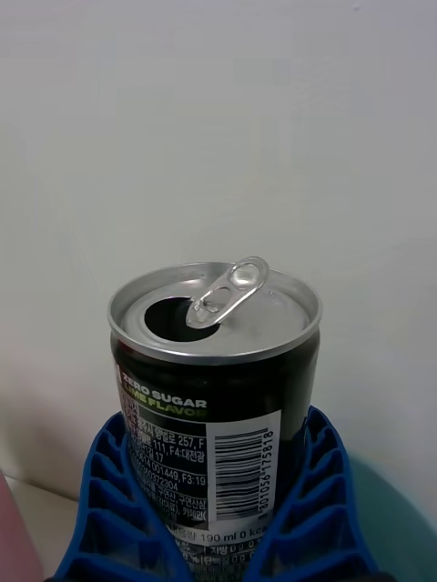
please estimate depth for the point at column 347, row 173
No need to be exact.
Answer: 19 cm
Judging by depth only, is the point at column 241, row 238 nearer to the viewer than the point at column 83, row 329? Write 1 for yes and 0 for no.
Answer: 1
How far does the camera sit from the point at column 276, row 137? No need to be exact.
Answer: 19 cm
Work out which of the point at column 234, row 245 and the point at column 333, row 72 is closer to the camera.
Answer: the point at column 333, row 72
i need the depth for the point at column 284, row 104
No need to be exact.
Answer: 18 cm
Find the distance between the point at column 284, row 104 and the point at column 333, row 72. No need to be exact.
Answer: 3 cm
